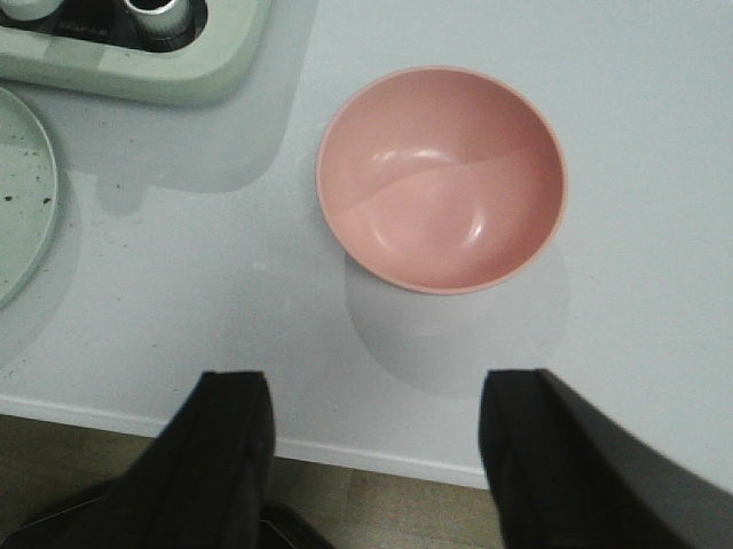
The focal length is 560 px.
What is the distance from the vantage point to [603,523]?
7.4cm

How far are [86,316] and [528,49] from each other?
338 mm

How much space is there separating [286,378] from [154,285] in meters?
0.10

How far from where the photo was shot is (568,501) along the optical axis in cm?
7.8

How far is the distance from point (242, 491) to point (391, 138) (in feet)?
0.96

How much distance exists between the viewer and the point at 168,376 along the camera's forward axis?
12.86 inches

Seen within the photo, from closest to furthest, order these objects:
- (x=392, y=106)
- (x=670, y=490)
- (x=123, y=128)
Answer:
(x=670, y=490) < (x=392, y=106) < (x=123, y=128)

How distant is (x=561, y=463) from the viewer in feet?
0.28

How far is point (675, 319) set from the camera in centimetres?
34.1

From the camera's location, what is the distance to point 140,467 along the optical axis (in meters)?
0.08

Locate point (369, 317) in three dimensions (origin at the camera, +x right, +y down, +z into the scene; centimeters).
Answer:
(0.4, 3.4, 34.0)

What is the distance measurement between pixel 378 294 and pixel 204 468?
264mm

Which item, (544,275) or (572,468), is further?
(544,275)

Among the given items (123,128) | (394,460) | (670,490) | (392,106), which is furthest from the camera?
(123,128)

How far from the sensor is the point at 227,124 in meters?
0.38

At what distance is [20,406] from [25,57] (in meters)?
0.20

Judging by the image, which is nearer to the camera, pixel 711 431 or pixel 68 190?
pixel 711 431

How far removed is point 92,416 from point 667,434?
1.066 feet

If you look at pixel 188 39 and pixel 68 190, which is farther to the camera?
pixel 68 190

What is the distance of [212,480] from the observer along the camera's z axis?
8.0 cm

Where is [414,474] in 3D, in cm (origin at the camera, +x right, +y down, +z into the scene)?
(2.8, 11.8, 31.5)

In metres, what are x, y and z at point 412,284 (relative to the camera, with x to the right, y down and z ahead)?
(0.028, 0.013, 0.320)

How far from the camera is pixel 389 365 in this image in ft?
1.09
